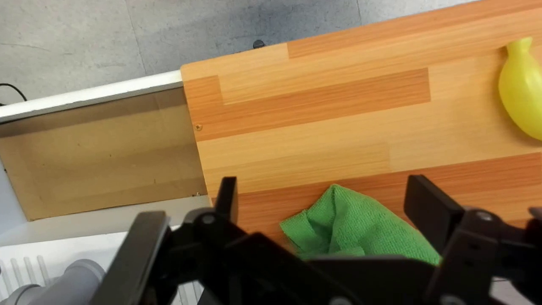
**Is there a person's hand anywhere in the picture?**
No, there is no person's hand in view.

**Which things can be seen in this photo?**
A wooden surface, a green cloth, a yellow object shaped like a fruit, an open drawer or box, a white ridged surface with a grey item, a grey floor and black gripper parts.

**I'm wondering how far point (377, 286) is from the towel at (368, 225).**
The distance from the towel at (368, 225) to point (377, 286) is 0.194 metres.

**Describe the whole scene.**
The camera looks down past black gripper parts at a wood-patterned surface with a green cloth and a yellow fruit-shaped object on it. To the left is an open compartment with a brown bottom and white edges, above a white ridged surface. A grey floor shows along the top.

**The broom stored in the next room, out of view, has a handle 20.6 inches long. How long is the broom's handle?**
20.6 inches

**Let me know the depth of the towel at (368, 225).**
Looking through the camera, the towel at (368, 225) is about 0.267 metres away.

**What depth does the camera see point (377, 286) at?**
By my estimate, point (377, 286) is 0.084 metres from the camera.

